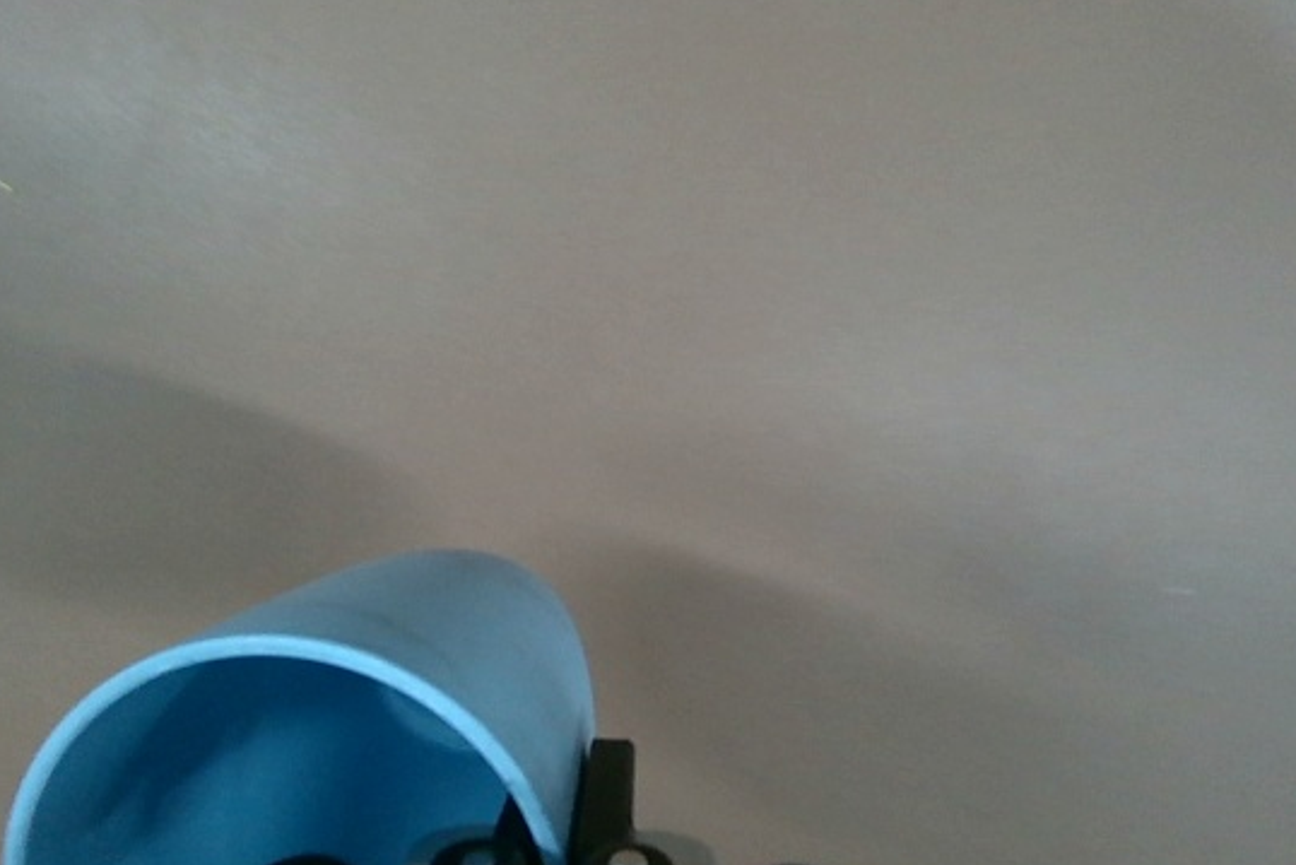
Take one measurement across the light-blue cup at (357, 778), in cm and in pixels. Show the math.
True size ≈ 7.2 cm
Endpoints: (47, 740), (571, 805)
Size in pixels = sqrt((571 - 47)^2 + (805 - 740)^2) = 528 px
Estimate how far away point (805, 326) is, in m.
0.321
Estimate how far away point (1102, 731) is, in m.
0.355
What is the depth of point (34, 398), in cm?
30.8
